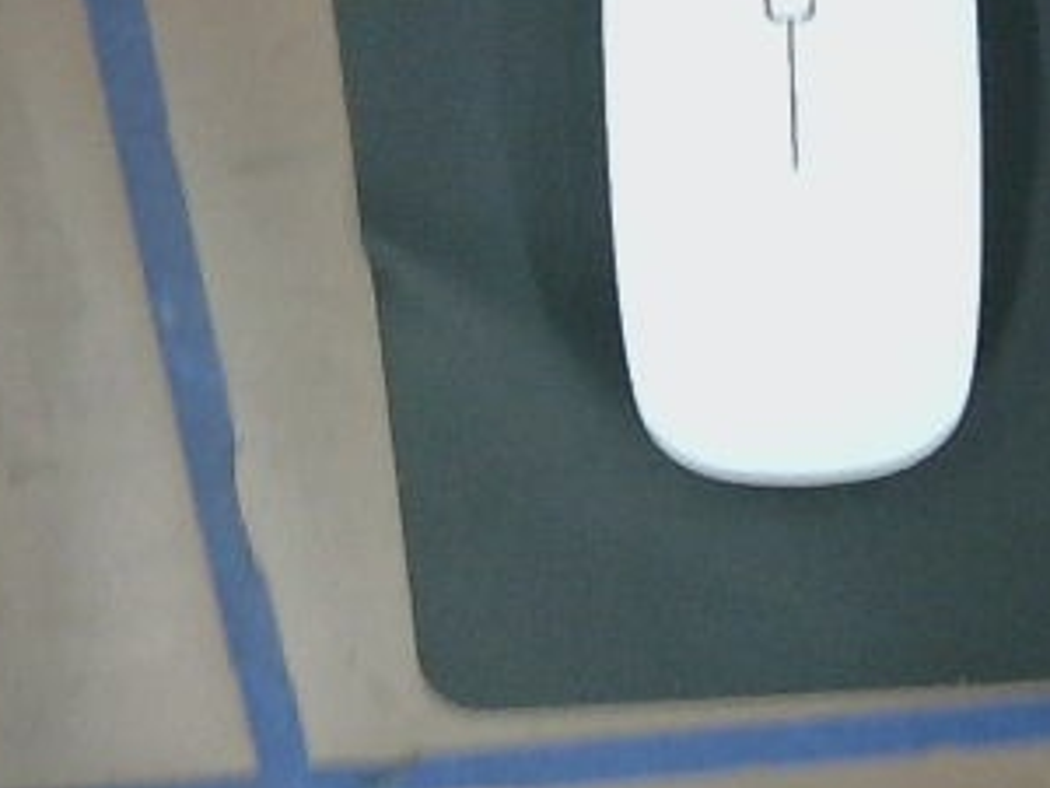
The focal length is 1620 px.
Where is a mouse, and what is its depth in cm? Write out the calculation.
Position in the image: (789, 1)
Endpoints: (606, 141), (980, 131)
Apparent size = √((980 − 606)² + (141 − 131)²) = 374 px
Real size ≈ 5.9 cm
Depth = focal length × real size ÷ apparent size = 1620 × 5.9 ÷ 374 = 25.6 cm
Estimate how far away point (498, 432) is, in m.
0.287
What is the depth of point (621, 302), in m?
0.281
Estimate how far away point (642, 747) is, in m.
0.302
